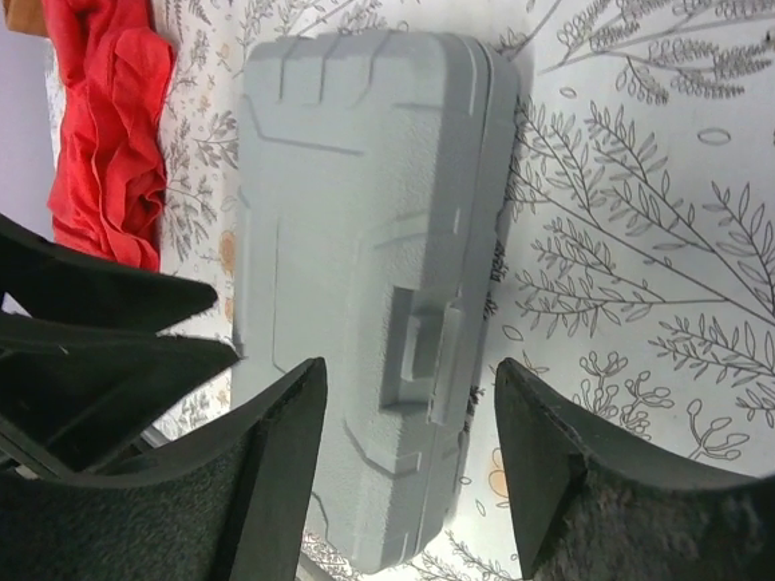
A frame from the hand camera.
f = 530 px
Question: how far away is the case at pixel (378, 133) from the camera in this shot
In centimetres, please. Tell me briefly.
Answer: The case at pixel (378, 133) is at a depth of 16.0 centimetres.

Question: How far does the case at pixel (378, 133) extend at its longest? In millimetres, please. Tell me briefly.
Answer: At its longest, the case at pixel (378, 133) measures roughly 185 millimetres.

